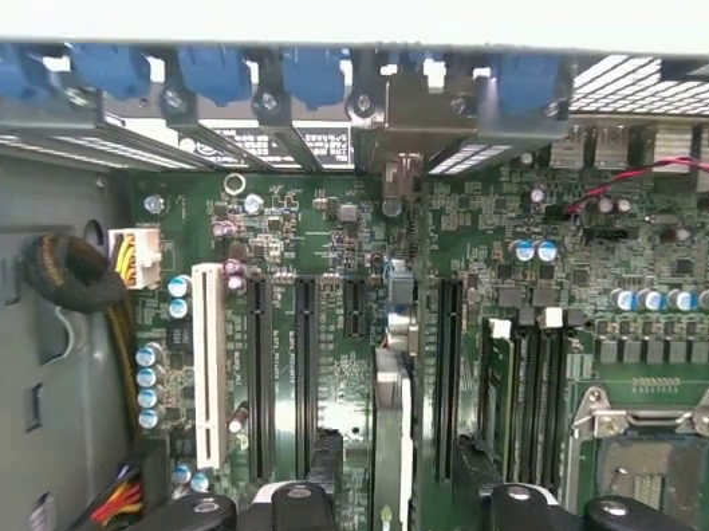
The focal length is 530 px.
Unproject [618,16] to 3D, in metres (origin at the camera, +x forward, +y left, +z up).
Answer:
(0.073, -0.037, 0.035)

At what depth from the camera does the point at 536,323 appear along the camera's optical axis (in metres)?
0.216

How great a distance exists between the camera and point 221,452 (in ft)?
0.737

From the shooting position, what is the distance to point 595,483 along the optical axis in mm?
233

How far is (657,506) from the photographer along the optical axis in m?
0.234

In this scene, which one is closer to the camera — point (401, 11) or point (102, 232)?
point (401, 11)

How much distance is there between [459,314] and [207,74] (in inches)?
5.91

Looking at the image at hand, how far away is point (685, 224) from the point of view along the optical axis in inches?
8.85

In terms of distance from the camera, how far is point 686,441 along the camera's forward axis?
23.1 centimetres

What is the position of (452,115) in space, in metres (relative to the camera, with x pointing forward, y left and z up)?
(0.114, -0.021, 0.032)

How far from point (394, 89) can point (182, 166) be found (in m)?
0.120

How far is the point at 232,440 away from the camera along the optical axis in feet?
0.764

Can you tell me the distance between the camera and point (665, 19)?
7.3cm

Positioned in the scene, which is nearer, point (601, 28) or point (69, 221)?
point (601, 28)

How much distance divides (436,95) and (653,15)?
1.87 inches

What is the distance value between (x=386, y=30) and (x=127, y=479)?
202 mm

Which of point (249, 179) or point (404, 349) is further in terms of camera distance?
point (249, 179)
